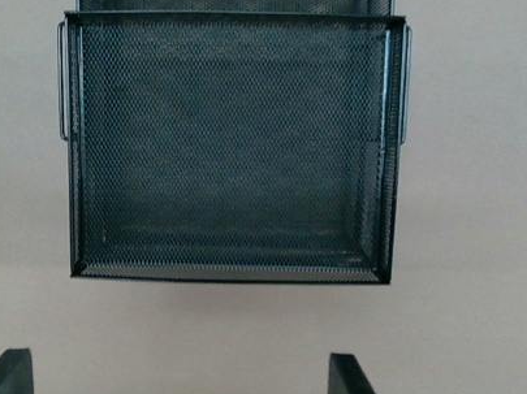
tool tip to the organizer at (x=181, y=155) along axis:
0.37 meters.
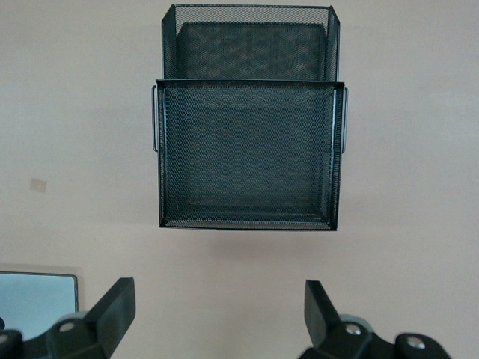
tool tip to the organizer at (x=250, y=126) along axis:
0.38 meters.
